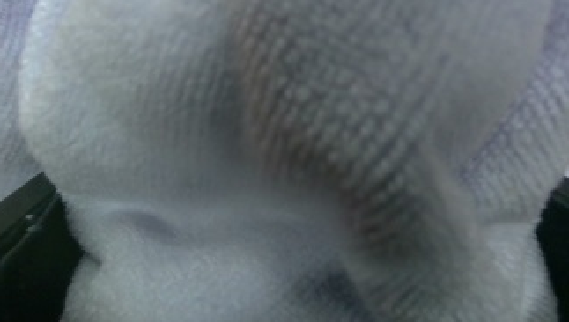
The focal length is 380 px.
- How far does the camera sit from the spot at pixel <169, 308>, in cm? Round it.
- approx. 7 cm
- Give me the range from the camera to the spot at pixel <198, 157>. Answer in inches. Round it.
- approx. 2 in
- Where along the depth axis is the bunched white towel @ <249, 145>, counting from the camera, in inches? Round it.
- approx. 2 in
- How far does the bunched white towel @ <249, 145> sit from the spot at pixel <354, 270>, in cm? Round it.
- approx. 3 cm
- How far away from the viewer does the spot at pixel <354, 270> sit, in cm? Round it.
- approx. 6 cm
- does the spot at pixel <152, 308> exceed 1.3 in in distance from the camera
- yes
